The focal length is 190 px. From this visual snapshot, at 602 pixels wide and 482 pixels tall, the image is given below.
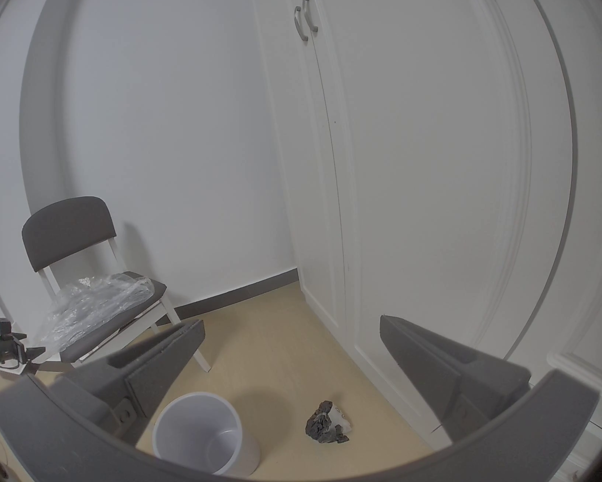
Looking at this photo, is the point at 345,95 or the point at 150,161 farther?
the point at 150,161

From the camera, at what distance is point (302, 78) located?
15.06 inches

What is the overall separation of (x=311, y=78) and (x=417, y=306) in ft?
1.731

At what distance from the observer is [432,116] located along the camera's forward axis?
0.183 metres

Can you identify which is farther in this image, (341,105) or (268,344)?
(268,344)

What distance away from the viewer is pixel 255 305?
3.441 feet

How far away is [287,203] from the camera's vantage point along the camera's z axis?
773 millimetres

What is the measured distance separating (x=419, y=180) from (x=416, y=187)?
1.2cm

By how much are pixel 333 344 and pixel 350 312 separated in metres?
0.299

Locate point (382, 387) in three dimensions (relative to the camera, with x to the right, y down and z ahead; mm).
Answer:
(258, 463, 495)

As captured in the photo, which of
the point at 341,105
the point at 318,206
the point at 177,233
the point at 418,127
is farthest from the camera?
the point at 177,233

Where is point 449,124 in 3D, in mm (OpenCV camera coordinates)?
(180, -134, 168)

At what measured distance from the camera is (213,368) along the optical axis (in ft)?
2.223

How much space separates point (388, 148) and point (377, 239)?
17.0cm

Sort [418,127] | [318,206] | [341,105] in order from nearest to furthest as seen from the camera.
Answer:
[418,127]
[341,105]
[318,206]

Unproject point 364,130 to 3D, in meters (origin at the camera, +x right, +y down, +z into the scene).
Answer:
(0.115, -0.191, 0.294)

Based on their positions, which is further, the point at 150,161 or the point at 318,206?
the point at 150,161

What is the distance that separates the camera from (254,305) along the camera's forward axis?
41.09 inches

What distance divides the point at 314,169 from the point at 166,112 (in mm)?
765

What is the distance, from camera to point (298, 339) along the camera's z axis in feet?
2.629

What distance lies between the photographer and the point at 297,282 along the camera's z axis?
1195mm

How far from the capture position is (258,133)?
835mm

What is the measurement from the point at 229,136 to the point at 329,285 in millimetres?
786
